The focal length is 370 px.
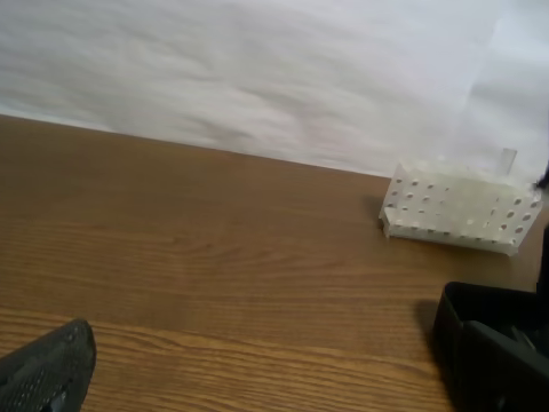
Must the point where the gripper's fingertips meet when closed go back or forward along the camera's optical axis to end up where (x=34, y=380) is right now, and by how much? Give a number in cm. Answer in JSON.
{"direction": "back", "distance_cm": 2.0}

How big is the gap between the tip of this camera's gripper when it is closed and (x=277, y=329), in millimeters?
240

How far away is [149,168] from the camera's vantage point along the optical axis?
1.755ft

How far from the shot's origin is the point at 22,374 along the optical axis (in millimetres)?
73

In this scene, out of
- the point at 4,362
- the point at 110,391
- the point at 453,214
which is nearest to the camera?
the point at 4,362

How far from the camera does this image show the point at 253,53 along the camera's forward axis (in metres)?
0.554

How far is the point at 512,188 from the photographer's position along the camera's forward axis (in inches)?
17.97

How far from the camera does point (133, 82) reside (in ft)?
1.896

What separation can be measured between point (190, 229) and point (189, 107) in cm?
25.4

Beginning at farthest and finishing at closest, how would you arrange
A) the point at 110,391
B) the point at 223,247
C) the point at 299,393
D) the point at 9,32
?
1. the point at 9,32
2. the point at 223,247
3. the point at 299,393
4. the point at 110,391

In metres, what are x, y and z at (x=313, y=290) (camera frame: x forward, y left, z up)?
(0.375, -0.040, -0.085)

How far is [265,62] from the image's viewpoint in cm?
56.0

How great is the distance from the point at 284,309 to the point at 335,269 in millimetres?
90

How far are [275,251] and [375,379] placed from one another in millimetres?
172

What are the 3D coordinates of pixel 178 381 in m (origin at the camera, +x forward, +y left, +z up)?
(0.268, 0.069, -0.128)

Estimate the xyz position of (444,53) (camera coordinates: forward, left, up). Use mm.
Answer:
(552, -254, 228)

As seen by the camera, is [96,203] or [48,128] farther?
[48,128]

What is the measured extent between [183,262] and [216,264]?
34 mm

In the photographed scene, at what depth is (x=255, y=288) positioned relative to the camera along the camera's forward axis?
0.363 meters

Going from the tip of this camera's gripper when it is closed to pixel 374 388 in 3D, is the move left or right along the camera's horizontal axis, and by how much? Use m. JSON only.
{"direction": "right", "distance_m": 0.079}

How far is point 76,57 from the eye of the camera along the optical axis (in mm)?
561

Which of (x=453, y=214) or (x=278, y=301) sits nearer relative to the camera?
(x=278, y=301)

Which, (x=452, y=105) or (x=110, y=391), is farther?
(x=452, y=105)

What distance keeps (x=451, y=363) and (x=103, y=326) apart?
11.45 inches

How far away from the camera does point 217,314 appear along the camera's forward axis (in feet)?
1.077

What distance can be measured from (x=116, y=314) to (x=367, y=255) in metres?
0.279

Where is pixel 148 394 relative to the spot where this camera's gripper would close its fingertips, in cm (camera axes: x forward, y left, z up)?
(15.9, 8.8, -9.5)
